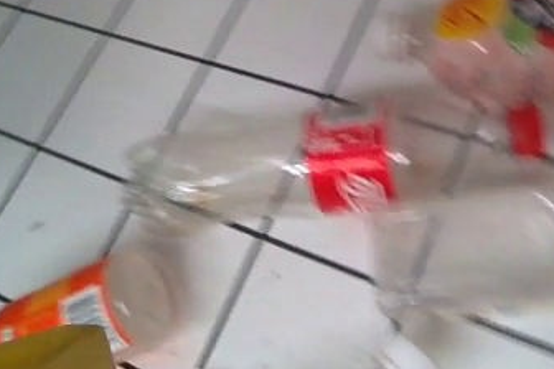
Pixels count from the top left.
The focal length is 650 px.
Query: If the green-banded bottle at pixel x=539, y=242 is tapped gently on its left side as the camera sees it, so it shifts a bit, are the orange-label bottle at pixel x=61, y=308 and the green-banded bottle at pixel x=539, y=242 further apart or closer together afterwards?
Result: further apart
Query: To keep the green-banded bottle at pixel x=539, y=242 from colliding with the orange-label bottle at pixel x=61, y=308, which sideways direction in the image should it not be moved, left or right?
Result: left
